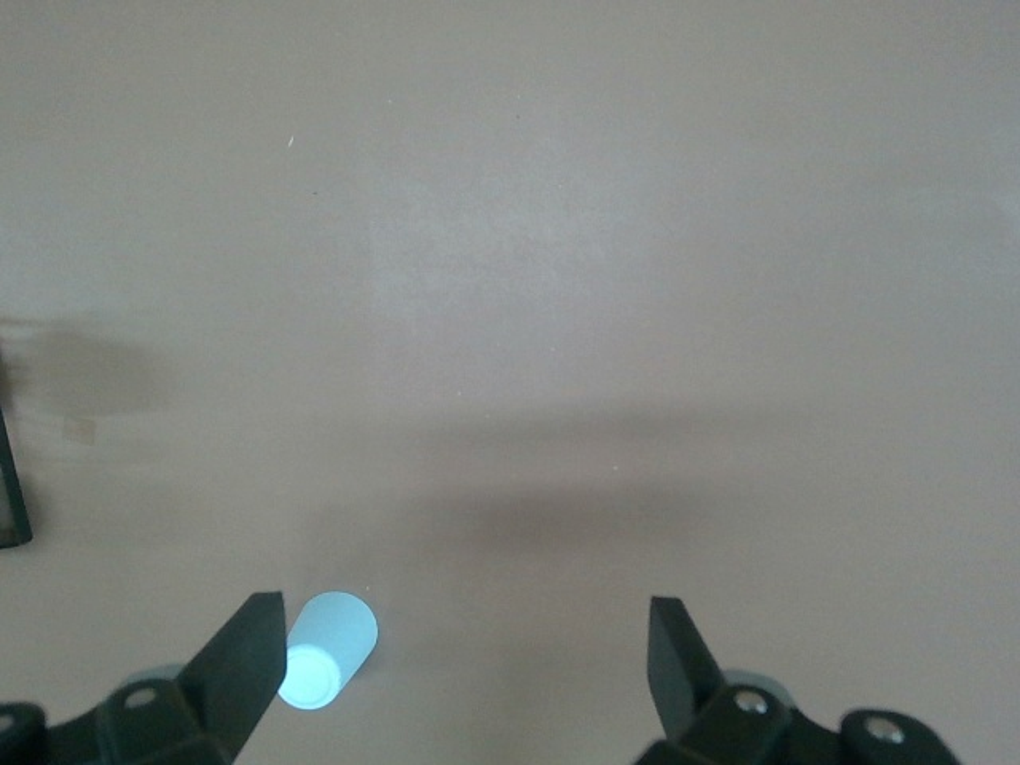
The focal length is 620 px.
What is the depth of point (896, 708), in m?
0.574
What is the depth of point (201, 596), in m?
0.580
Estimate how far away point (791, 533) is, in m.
0.557
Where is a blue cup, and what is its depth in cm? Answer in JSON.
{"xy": [327, 646], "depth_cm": 50.3}
